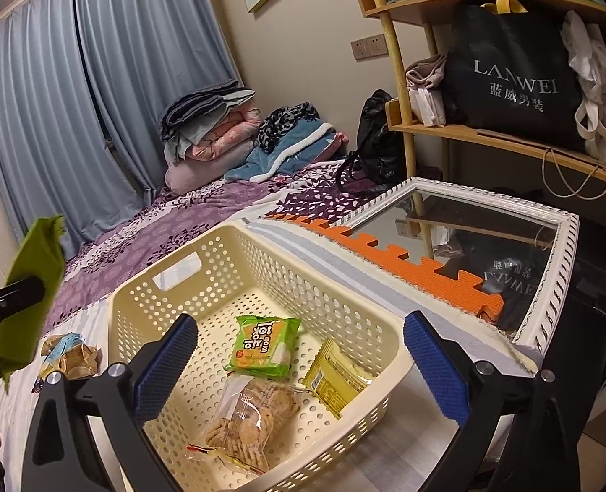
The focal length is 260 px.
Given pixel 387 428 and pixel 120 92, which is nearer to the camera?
pixel 387 428

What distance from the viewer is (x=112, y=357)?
0.543ft

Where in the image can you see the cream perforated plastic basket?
(259, 283)

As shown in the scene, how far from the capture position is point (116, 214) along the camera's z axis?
50.95 inches

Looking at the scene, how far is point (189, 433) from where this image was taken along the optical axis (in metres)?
0.186

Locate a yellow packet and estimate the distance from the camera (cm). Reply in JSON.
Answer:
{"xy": [335, 382], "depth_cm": 18.7}

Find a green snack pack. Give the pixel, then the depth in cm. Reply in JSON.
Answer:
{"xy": [265, 345], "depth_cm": 24.1}

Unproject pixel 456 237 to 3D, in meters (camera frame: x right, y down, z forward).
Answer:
(0.242, -0.013, 0.356)

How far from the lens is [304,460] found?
0.084 metres

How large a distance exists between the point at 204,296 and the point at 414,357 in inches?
11.63

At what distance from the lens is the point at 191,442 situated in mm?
175

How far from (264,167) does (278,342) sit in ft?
3.607

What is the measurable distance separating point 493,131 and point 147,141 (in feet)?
5.661

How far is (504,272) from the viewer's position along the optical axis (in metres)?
0.260

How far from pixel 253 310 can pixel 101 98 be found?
5.254 ft

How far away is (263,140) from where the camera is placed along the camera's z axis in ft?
3.849

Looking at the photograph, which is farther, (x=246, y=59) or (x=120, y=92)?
(x=246, y=59)

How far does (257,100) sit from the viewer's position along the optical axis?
1543 mm

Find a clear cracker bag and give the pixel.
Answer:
(247, 422)

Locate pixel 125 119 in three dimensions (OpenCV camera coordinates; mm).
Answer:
(-1086, -766, 1162)

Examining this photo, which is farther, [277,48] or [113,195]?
[113,195]
